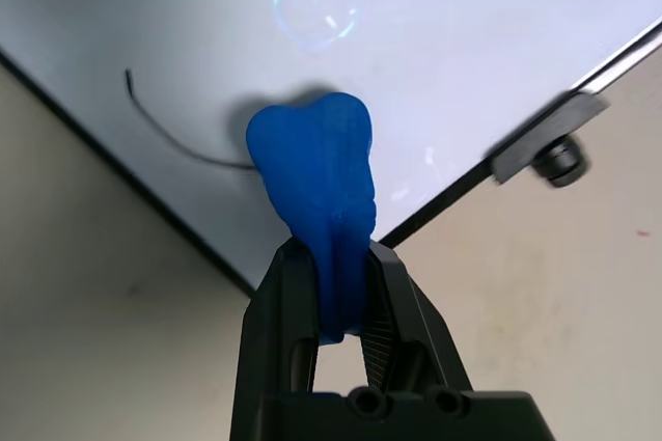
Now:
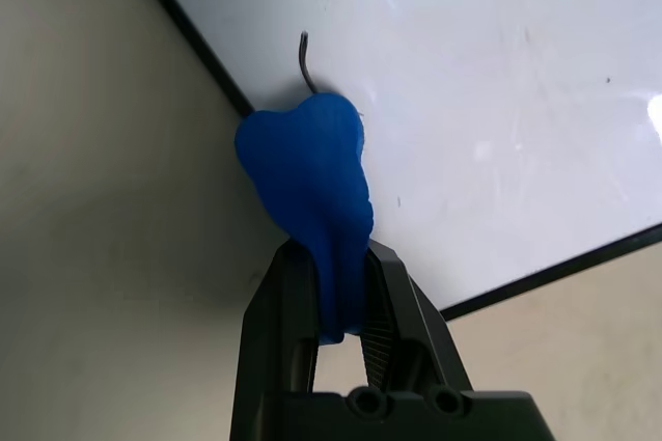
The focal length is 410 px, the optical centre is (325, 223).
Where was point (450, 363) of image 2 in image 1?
on the gripper
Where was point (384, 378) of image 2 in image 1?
on the gripper
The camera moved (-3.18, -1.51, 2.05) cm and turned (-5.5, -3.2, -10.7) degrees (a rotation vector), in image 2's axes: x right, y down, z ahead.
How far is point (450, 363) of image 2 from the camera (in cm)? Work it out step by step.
Match in image 1: it moves with the camera, so can't triangulate
Depth by eye ~ 8.4 cm
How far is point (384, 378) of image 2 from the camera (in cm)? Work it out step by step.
Match in image 1: it moves with the camera, so can't triangulate
Depth by eye ~ 9.3 cm
